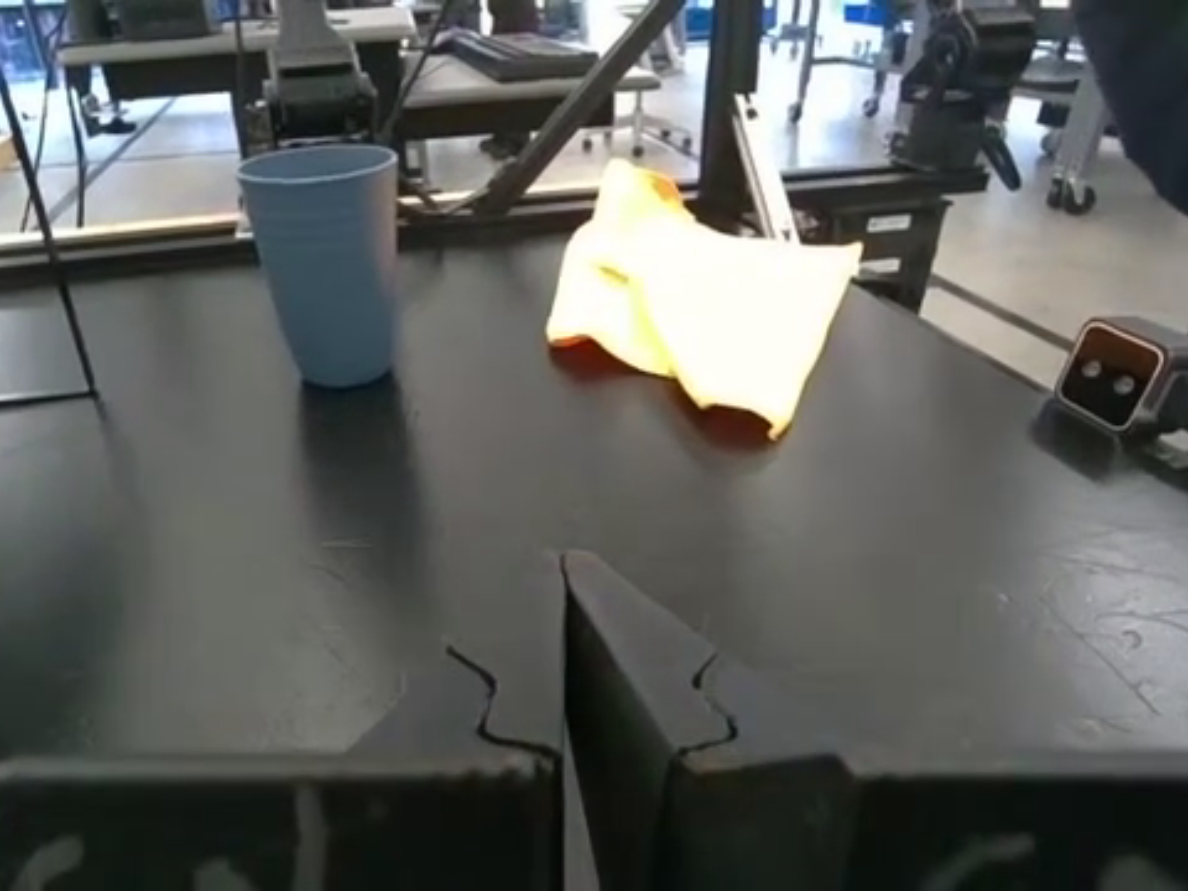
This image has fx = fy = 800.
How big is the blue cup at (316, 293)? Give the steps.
Physical size ~ 13.7 cm
Endpoints: (316, 147), (316, 384)
Size in the image = 384 - 147 = 237 px
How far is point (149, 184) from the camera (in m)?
3.281
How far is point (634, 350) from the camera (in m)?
0.476
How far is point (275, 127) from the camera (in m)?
0.633
